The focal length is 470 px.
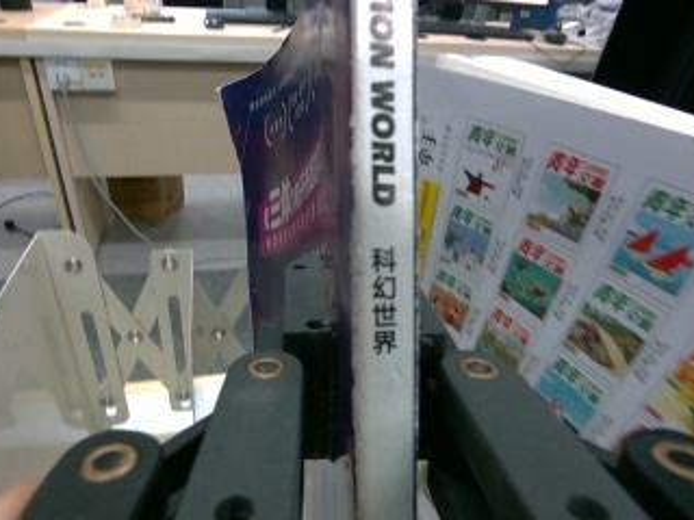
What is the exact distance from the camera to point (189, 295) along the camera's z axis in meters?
0.27

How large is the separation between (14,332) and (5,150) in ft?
4.54

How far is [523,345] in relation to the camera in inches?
8.05

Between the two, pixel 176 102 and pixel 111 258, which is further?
pixel 111 258

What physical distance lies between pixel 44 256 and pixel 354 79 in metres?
0.23

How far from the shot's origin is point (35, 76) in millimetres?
1163

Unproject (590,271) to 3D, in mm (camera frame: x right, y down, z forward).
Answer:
(86, 4, 174)

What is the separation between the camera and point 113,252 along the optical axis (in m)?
1.60

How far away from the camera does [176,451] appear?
6.5cm

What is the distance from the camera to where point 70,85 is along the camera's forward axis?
1193 millimetres

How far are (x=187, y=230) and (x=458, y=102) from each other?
172.2cm

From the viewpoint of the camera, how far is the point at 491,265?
0.21m

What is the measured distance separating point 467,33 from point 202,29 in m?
0.85

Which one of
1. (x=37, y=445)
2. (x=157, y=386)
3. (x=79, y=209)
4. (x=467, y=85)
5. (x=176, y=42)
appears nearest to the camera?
(x=467, y=85)

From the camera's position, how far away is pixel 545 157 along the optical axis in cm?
17.5

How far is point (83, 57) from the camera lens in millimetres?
1163

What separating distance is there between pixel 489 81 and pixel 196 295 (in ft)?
0.62

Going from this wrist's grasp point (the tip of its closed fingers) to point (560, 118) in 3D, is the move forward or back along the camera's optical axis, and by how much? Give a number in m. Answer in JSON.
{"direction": "forward", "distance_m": 0.053}

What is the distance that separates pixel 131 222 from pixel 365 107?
1897 mm

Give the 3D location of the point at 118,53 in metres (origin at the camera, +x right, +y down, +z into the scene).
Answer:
(-0.600, -0.543, 1.177)

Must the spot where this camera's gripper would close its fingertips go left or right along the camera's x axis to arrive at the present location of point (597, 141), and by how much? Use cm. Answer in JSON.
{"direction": "right", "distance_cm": 8.2}

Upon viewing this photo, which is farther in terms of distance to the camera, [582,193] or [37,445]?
[37,445]

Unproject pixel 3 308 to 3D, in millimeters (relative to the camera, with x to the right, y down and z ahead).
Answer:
(-143, 20, 182)

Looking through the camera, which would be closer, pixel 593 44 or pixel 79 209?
pixel 79 209

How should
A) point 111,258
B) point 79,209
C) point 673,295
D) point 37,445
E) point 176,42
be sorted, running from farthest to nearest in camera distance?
point 111,258
point 79,209
point 176,42
point 37,445
point 673,295

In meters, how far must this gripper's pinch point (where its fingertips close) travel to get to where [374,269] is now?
0.05

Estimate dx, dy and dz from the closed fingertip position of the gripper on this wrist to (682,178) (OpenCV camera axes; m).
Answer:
(0.098, -0.031, 0.032)
